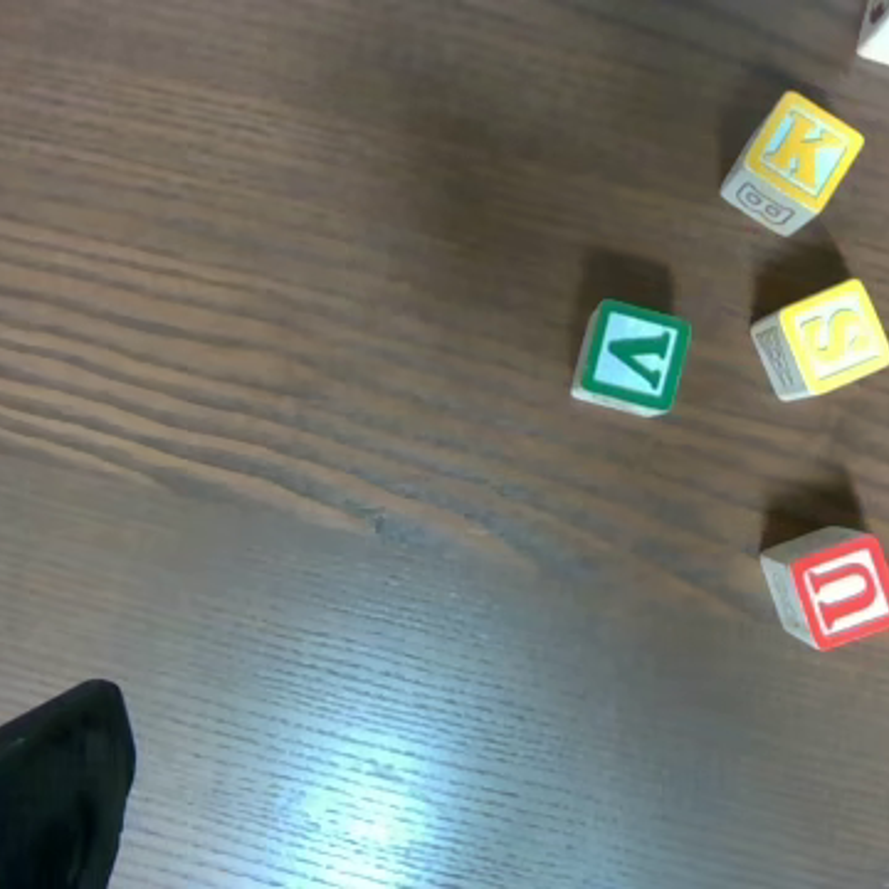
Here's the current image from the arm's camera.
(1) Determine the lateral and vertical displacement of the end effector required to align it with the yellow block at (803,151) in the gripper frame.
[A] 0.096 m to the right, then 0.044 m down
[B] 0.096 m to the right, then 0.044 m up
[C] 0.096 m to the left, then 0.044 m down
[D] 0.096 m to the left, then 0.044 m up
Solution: [B]
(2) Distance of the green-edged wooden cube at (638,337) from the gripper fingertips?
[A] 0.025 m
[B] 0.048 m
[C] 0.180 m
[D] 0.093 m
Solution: [C]
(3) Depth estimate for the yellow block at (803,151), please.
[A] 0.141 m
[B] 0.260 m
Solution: [B]
